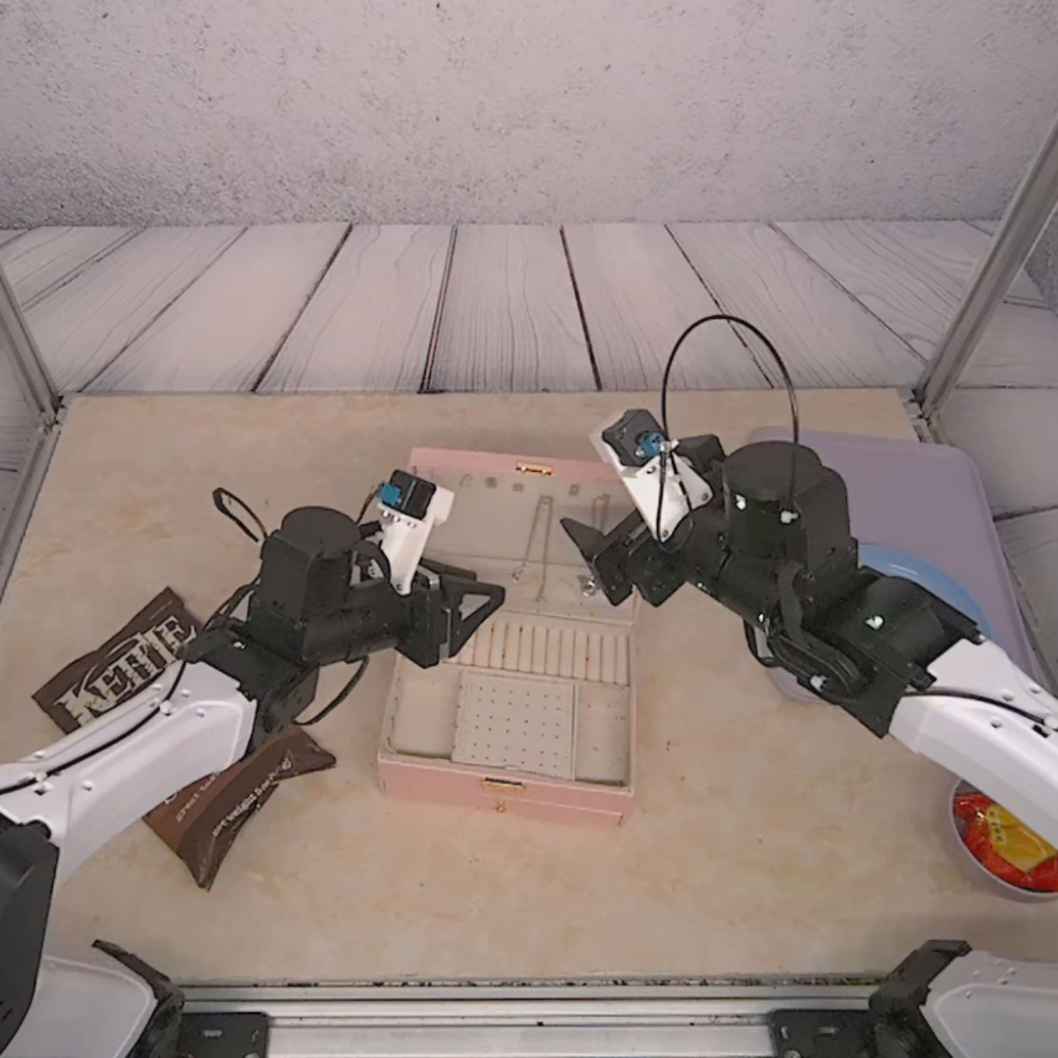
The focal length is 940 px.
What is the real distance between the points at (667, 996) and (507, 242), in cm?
78.3
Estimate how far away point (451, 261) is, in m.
1.119
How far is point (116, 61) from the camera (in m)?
0.934
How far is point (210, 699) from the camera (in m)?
0.588
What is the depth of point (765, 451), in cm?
58.0
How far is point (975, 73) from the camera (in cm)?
94.6
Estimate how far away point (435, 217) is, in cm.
107.5
